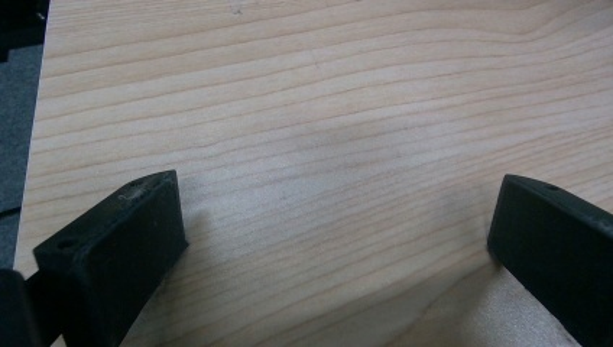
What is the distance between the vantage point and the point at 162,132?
112 millimetres

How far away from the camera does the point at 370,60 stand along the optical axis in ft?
0.42

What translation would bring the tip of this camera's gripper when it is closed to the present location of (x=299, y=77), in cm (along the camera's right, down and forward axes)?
(-1.2, -4.5, 0.9)

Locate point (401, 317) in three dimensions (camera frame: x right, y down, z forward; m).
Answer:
(0.026, 0.040, 0.087)

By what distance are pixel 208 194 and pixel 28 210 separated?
58 millimetres

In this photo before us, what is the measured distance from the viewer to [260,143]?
110 millimetres

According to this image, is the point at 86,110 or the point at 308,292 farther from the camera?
the point at 86,110

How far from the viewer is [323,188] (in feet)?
0.34

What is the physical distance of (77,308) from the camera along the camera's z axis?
0.179 feet

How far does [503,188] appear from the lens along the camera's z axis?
0.08 m

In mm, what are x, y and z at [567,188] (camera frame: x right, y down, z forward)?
(87, 5, 104)

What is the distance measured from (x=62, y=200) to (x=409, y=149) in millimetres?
117

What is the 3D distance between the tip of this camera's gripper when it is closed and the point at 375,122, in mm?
30

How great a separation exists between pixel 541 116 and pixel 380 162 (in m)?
0.07

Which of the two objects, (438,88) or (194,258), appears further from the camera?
(438,88)

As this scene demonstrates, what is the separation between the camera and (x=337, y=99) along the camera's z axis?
119mm

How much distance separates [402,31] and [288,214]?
0.310ft

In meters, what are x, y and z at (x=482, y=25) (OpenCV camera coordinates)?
(0.077, -0.065, 0.136)

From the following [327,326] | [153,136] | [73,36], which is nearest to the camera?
[327,326]

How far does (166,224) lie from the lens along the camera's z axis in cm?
7.6

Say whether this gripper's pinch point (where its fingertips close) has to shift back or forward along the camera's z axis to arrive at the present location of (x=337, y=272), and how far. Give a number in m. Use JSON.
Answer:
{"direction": "back", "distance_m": 0.021}

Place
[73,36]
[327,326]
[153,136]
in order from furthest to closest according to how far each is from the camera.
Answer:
[73,36]
[153,136]
[327,326]

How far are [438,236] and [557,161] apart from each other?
2.09 inches

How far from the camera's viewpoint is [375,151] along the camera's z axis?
10.9 centimetres

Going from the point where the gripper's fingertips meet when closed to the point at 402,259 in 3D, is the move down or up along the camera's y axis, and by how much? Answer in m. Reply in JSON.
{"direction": "down", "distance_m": 0.018}

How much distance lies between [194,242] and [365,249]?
5.2 cm

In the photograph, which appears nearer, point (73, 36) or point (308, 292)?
point (308, 292)
